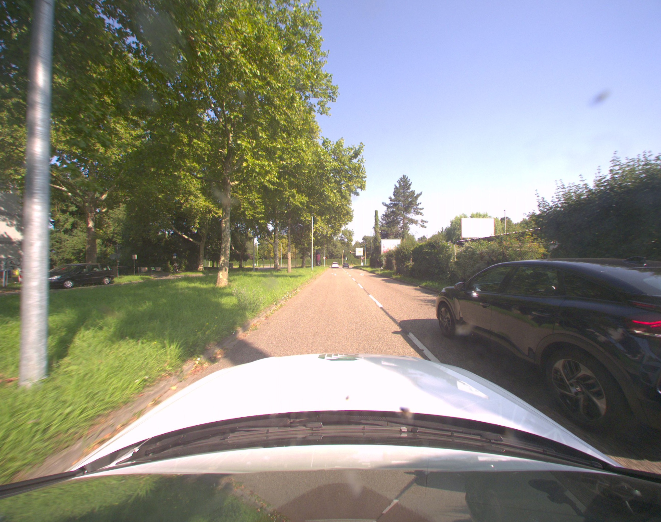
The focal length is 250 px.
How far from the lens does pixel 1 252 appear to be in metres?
23.8

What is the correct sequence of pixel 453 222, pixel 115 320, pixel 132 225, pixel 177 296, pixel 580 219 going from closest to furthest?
pixel 115 320 < pixel 580 219 < pixel 177 296 < pixel 132 225 < pixel 453 222

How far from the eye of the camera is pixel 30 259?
25960mm

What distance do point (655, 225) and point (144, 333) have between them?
9.38m

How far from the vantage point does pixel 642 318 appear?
72.0 inches

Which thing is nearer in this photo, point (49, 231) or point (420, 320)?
point (420, 320)

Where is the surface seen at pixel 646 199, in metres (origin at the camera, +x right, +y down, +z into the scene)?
(5.79, -1.10, 4.59)

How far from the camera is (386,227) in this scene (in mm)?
48658

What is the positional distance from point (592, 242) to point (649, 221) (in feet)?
4.63

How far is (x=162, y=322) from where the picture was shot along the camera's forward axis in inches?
197

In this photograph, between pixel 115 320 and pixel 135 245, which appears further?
pixel 135 245

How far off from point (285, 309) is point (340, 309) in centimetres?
182

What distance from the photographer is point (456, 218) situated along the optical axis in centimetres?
4730

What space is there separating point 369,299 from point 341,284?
705 centimetres

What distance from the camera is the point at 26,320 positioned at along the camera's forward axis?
5.42 metres

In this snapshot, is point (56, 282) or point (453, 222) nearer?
point (56, 282)

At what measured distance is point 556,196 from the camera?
6.69 metres

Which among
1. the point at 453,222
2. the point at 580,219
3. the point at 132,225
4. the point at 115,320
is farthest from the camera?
the point at 453,222

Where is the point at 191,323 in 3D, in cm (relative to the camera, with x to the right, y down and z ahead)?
(-291, 127, 500)

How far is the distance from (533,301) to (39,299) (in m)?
12.7

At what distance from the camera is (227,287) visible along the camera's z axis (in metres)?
11.1

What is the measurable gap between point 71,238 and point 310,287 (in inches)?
2206

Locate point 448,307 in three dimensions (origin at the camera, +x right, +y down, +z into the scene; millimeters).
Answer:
(2257, 939, 4900)
